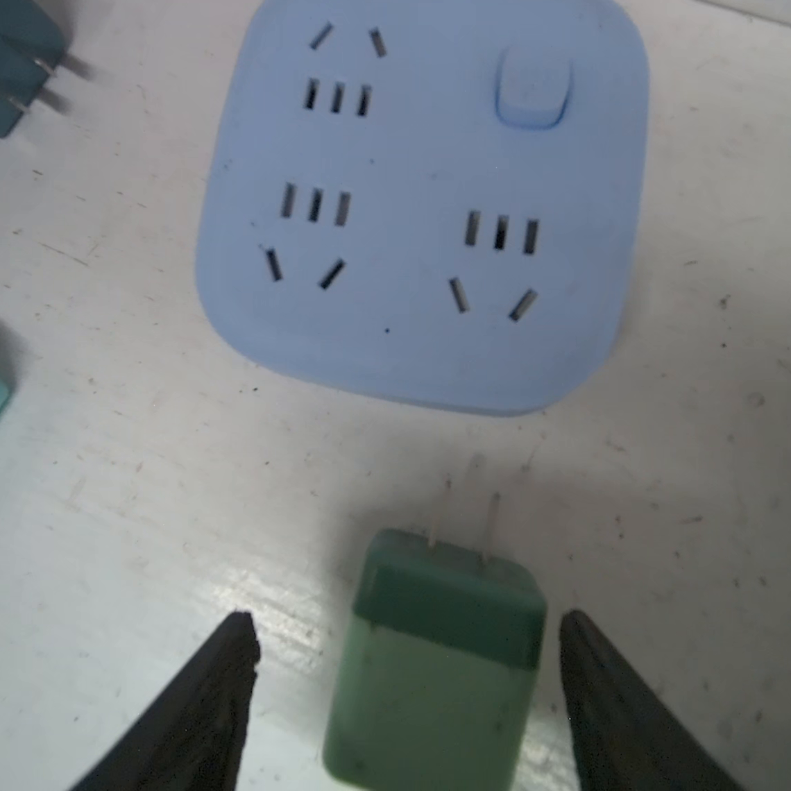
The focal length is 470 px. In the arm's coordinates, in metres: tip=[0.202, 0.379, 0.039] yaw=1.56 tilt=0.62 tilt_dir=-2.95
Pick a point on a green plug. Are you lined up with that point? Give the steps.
Green plug: at (434, 664)
Going straight down, the gripper lands at: (403, 630)
Error right in the image ≈ 0.006 m
Error up in the image ≈ -0.006 m
Image right, in the arm's axes = (cos(yaw), sin(yaw)) = (cos(1.56), sin(1.56)) = (0.011, 1.000)
Image up, in the arm's axes = (-sin(yaw), cos(yaw)) = (-1.000, 0.011)
Move = error right × image right + error up × image up = 0.006 × (0.011, 1.000) + (-0.006) × (-1.000, 0.011) = (0.006, 0.006) m
New position = tip + move = (0.202, 0.379) + (0.006, 0.006) = (0.208, 0.385) m
Distance to move = √(0.006² + 0.006²) = 0.008 m
Lined up (within 0.02 m)? 0.008 < 0.02, so yes
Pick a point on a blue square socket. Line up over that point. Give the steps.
Blue square socket: at (420, 190)
Going straight down, the gripper lands at: (403, 630)
Error right in the image ≈ 0.004 m
Error up in the image ≈ 0.088 m
Image right, in the arm's axes = (cos(yaw), sin(yaw)) = (cos(1.56), sin(1.56)) = (0.011, 1.000)
Image up, in the arm's axes = (-sin(yaw), cos(yaw)) = (-1.000, 0.011)
Move = error right × image right + error up × image up = 0.004 × (0.011, 1.000) + 0.088 × (-1.000, 0.011) = (-0.088, 0.005) m
New position = tip + move = (0.202, 0.379) + (-0.088, 0.005) = (0.114, 0.384) m
Distance to move = √((-0.088)² + 0.005²) = 0.088 m
Lined up before moving (within 0.02 m)? 0.088 ≥ 0.02, so no
